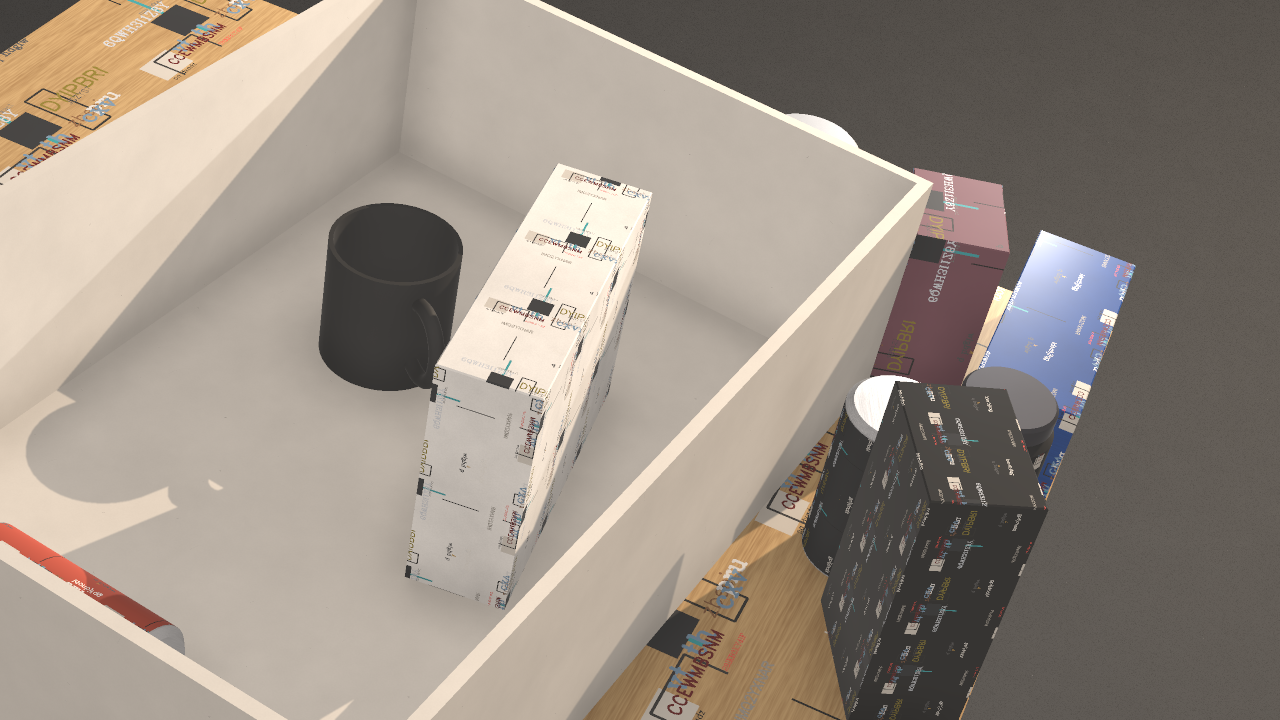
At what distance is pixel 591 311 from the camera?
110.2 centimetres

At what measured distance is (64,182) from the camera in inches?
44.18

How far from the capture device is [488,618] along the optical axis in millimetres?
1131

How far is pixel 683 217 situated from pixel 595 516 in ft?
0.83

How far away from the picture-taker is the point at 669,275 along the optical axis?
4.571 ft

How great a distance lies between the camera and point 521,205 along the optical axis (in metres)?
1.43

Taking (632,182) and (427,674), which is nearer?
(427,674)

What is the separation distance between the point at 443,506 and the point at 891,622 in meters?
0.26

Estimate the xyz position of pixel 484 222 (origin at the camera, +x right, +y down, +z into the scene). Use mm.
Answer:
(-112, -99, 1420)

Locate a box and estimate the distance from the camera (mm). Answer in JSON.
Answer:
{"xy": [930, 552], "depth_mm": 1034}

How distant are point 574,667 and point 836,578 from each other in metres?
0.21

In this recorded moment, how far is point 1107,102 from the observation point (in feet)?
10.87

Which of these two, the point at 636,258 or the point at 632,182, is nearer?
the point at 636,258

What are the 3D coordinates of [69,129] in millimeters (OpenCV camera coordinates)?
(-411, -166, 1423)

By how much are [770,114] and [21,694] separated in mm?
604

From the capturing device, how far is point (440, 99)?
142.2cm

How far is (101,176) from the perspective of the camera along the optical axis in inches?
45.32

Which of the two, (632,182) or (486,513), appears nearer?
(486,513)
